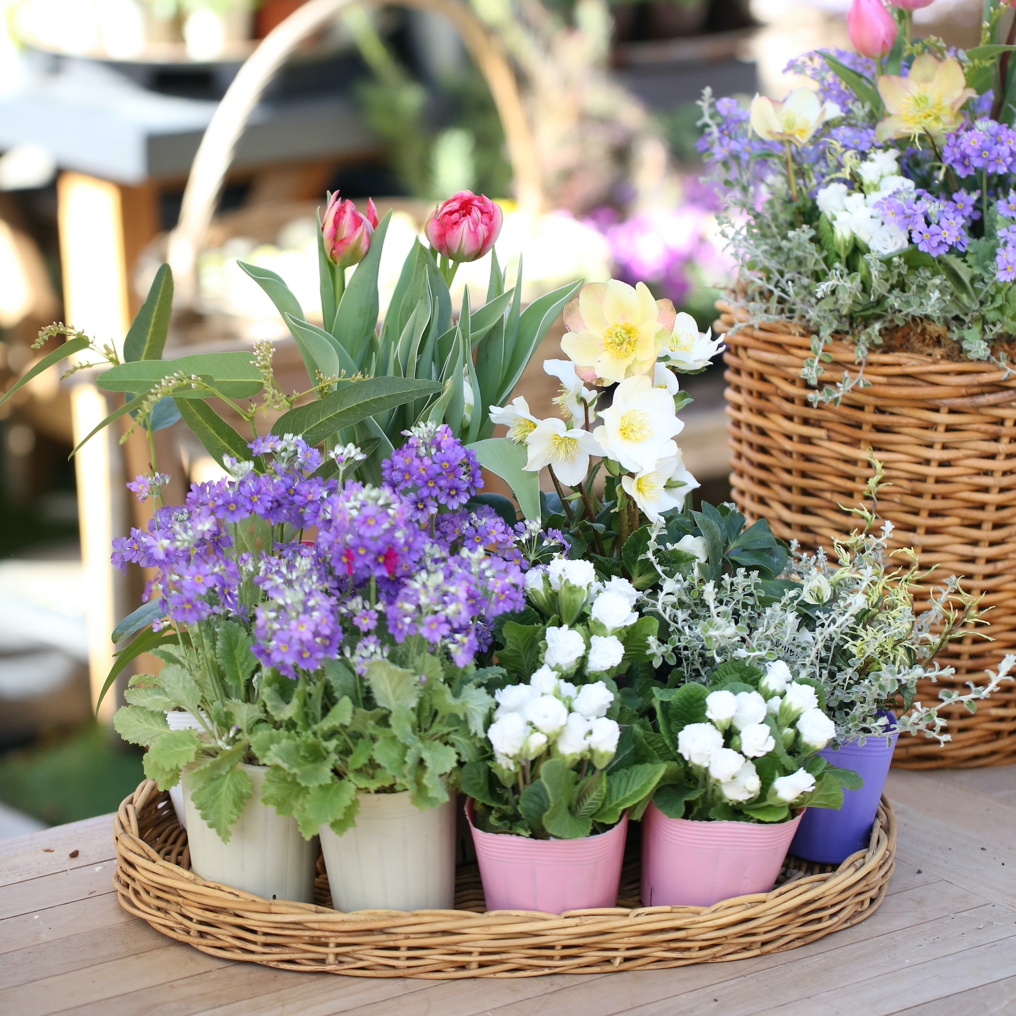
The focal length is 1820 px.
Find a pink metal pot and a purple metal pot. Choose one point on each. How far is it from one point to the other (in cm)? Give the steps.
Pink metal pot: pixel (549, 871), depth ~ 109.2 cm
Purple metal pot: pixel (856, 804), depth ~ 118.5 cm
Gap in the image plane ~ 20.4 cm
Depth gap = 118.5 - 109.2 = 9.3 cm
Straight-line distance = sqrt(gap in the image plane**2 + depth gap**2) = sqrt(20.4**2 + 9.3**2) = 22.4 cm
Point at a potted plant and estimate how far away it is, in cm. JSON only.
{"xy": [554, 797], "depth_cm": 106.6}
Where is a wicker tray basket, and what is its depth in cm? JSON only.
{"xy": [473, 927], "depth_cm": 109.9}
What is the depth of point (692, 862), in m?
1.115
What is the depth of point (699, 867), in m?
1.116
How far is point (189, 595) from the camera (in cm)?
107.3
